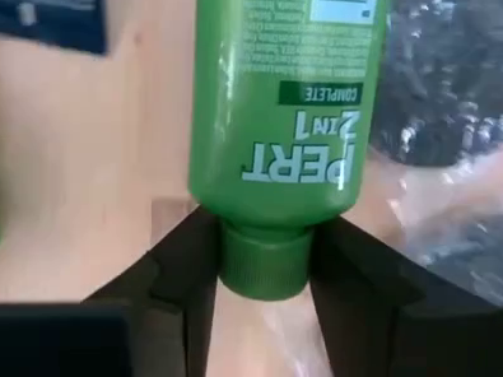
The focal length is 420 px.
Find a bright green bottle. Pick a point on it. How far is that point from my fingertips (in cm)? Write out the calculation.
Where the fingertips would meet: pixel (263, 221), depth: about 10.9 cm
Bright green bottle: pixel (285, 71), depth: about 7.4 cm
Ahead = object depth - fingertip depth = 7.4 - 10.9 = -3.5 cm
Right of the fingertips: about 0.1 cm
Down from the fingertips: about -3.3 cm
Distance = sqrt(ahead^2 + right^2 + down^2) = sqrt((-3.5)^2 + 0.1^2 + (-3.3)^2) = 4.8 cm
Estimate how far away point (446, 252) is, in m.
0.143
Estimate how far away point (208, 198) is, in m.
0.086
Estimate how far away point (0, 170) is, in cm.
13.4
